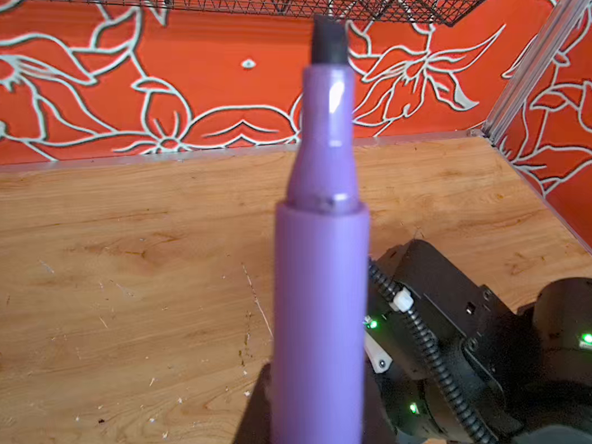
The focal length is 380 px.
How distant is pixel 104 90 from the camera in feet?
1.649

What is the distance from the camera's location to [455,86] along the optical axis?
0.711 m

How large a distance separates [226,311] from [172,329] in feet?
0.196

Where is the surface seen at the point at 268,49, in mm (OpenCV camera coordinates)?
(-40, -240, 531)

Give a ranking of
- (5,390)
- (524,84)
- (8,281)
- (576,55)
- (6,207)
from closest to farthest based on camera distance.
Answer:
(5,390)
(8,281)
(6,207)
(576,55)
(524,84)

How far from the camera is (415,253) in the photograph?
0.232 m

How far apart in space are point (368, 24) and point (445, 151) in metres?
0.297

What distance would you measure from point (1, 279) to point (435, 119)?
74.6cm

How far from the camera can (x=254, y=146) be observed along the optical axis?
2.155 feet

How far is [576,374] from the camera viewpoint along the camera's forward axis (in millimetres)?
177

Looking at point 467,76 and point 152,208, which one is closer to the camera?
point 152,208

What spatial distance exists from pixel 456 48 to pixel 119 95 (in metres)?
0.568

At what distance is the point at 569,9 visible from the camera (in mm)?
630

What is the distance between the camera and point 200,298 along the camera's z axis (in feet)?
1.497

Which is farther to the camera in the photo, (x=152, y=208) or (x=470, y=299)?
(x=152, y=208)

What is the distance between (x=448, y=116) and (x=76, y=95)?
676 mm

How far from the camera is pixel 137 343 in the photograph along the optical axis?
0.415 metres

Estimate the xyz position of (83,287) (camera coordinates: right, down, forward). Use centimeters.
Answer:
(-23.6, 6.5, 44.0)

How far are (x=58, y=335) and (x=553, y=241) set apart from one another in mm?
707

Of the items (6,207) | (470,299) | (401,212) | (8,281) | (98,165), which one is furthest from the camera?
(401,212)

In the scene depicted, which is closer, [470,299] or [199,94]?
[470,299]

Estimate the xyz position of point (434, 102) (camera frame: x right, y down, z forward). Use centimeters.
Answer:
(27.8, -22.6, 72.3)

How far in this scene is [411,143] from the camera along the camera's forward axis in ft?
2.373
